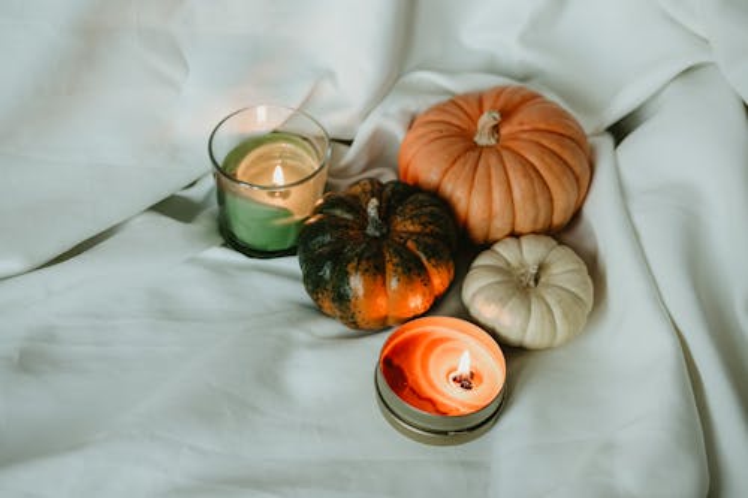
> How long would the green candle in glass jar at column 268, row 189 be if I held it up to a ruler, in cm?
About 9.1cm
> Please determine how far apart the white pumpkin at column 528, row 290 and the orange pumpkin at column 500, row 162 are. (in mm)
About 81mm
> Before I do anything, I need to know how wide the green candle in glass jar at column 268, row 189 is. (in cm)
About 6.2cm
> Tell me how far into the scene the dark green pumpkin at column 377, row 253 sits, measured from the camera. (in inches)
About 26.2in
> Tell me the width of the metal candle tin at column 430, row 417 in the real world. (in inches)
About 2.7in
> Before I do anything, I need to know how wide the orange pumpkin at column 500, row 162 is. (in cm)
About 11.2cm
